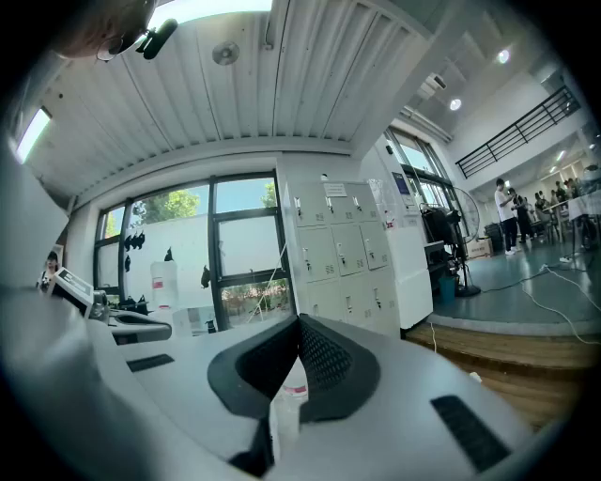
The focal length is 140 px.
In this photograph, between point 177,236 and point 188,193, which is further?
point 188,193

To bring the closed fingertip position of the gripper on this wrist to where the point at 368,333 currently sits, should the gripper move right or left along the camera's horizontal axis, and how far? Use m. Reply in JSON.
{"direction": "right", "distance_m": 0.050}

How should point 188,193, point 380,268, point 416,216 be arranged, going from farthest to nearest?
point 416,216 > point 188,193 > point 380,268

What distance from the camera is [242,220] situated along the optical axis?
1823 mm

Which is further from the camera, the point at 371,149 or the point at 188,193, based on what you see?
the point at 371,149

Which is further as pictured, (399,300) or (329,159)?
(329,159)

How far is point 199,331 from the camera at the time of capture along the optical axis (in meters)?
1.405

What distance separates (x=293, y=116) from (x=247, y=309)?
2526mm

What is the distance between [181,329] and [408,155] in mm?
5782

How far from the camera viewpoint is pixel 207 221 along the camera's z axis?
171.1 cm

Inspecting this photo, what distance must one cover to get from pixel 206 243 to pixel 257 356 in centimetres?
199.8

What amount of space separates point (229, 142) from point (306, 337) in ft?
7.576

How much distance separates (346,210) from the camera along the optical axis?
127.2 cm

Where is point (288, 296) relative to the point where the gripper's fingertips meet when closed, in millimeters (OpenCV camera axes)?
(-152, 612, 1626)

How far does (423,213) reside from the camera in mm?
2157

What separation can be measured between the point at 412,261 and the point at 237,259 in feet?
6.621

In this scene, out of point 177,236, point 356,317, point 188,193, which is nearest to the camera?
point 356,317

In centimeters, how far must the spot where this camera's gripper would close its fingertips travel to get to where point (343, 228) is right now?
119.3

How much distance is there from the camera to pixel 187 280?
1.502 metres

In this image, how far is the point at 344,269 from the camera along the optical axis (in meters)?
1.143

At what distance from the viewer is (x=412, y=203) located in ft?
7.141

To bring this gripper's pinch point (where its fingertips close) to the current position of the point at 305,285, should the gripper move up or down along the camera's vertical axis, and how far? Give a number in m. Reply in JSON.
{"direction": "down", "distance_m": 0.261}

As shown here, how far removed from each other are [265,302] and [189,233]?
4.525 feet

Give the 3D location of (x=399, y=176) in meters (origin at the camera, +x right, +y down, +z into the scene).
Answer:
(1.907, -1.318, 2.281)

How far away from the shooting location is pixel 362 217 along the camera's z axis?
1295mm

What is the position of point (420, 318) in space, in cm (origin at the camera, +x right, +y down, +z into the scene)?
(123.0, 77.6, 111.0)

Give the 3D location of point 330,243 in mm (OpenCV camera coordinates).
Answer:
(240, -1, 1167)
